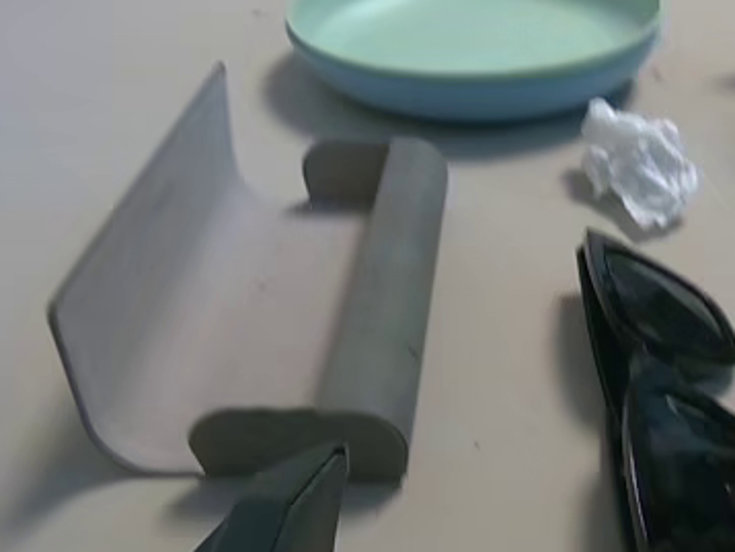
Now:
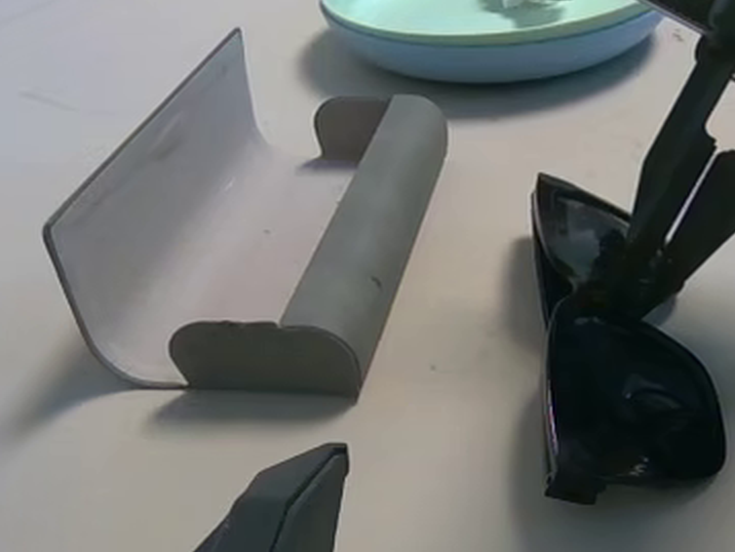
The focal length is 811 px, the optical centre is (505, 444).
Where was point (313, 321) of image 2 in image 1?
[357, 403]
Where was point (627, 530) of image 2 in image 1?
out of view
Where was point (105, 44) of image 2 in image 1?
[36, 63]
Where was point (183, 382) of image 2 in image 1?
[199, 472]
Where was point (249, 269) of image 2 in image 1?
[249, 332]
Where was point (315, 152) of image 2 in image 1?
[301, 196]
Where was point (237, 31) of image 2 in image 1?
[221, 69]
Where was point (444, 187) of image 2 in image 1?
[448, 237]
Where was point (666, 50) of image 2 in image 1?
[646, 91]
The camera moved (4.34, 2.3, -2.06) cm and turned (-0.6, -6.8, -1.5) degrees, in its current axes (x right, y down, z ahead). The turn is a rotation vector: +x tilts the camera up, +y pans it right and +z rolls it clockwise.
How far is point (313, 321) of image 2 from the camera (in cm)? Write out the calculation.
Match in image 1: (357, 403)
Lens distortion: small
Corrected for the turn = (357, 403) rotated by (0.6, 6.8, 1.5) degrees = (456, 393)
Parallax in x = 456 - 313 = 143 px
Pixels from centre = 456 - 505 = -49 px
Depth = (focal length · move right - pixels from centre · move ahead) / parallax = (811 · 4.34 - (-49) · (-2.06)) / 143 = (3519.74 - 100.94) / 143 = 3418.8 / 143 = 23.9 cm
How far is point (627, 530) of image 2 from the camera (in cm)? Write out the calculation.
Match in image 1: out of view, so can't triangulate
Depth ≈ 21.2 cm
